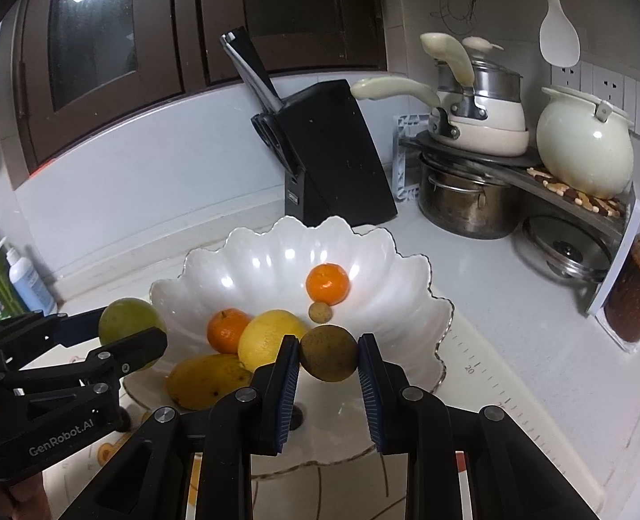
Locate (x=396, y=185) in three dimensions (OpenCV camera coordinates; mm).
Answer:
(139, -138, 477)

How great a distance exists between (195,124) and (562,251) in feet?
1.858

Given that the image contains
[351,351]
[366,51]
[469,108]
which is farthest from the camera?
[366,51]

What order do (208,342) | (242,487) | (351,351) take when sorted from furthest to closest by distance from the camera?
(208,342), (351,351), (242,487)

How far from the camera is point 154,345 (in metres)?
0.131

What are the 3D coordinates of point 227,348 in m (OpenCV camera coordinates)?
(-0.085, 0.080, 0.232)

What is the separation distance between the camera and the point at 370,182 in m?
0.390

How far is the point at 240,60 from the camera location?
240mm

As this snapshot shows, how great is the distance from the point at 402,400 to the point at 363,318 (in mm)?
208

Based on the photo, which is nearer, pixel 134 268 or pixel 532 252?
pixel 532 252

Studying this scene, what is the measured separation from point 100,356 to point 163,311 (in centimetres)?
17.1

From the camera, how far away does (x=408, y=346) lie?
217 mm

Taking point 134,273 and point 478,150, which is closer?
point 478,150

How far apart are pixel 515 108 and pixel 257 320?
43.6cm

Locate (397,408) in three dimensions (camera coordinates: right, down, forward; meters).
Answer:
(0.022, 0.043, 0.069)

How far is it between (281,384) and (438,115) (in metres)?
0.415

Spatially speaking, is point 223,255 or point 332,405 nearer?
point 332,405

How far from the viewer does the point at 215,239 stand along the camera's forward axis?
0.453 metres

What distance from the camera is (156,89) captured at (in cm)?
34.6

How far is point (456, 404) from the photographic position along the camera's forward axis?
0.628 ft

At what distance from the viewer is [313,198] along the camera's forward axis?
1.210 ft

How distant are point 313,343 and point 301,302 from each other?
7.74 inches

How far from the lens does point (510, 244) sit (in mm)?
367
